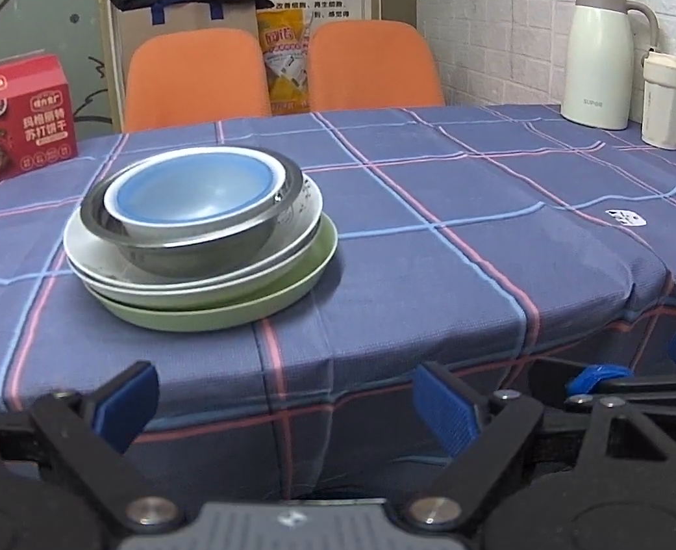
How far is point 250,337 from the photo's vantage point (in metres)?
0.255

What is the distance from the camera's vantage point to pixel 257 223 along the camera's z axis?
0.249 meters

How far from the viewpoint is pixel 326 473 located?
0.271 metres

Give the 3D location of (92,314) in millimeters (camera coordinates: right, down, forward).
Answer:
(-149, 26, 267)

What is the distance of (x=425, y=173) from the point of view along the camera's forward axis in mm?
478

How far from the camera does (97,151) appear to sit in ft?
1.914

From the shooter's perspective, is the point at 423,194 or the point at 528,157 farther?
the point at 528,157

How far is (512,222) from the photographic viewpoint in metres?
0.378

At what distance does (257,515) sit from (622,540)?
0.051 m

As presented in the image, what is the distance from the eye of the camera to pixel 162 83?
101.1 centimetres

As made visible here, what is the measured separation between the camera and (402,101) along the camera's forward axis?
1171mm

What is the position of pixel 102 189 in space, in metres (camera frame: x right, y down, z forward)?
(-0.149, -0.053, 0.278)

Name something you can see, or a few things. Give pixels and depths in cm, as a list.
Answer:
- white thermos (600,57): 64.0 cm
- steel bowl (204,246): 23.9 cm
- blue bowl (187,190): 29.1 cm
- cup (665,103): 57.0 cm
- green plate (217,317): 25.0 cm
- white plate (100,268): 24.7 cm

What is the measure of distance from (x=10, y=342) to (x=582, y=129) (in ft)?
2.584

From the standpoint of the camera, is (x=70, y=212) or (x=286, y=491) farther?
(x=70, y=212)

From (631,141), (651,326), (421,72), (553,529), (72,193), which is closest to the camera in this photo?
(553,529)

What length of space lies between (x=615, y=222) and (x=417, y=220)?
0.184 meters

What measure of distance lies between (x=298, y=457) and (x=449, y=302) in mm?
125
